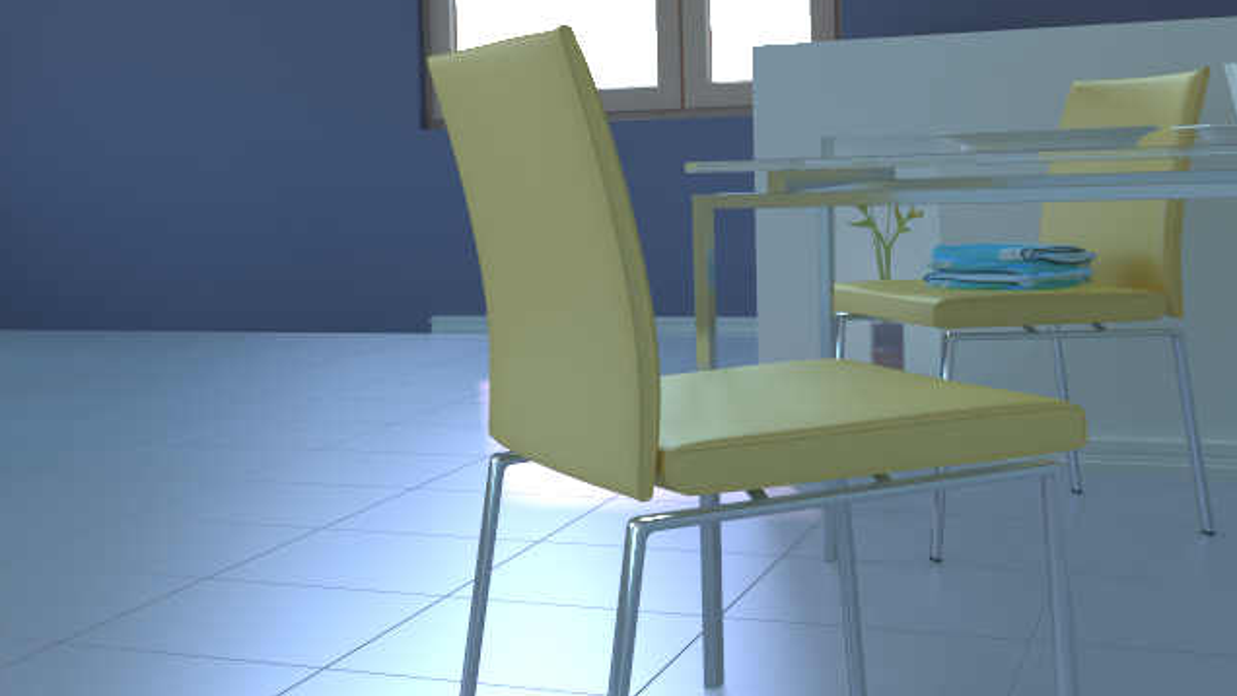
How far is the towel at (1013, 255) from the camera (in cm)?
267.3
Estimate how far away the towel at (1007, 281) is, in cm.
268.1
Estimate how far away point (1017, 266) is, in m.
2.663
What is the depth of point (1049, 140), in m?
1.823
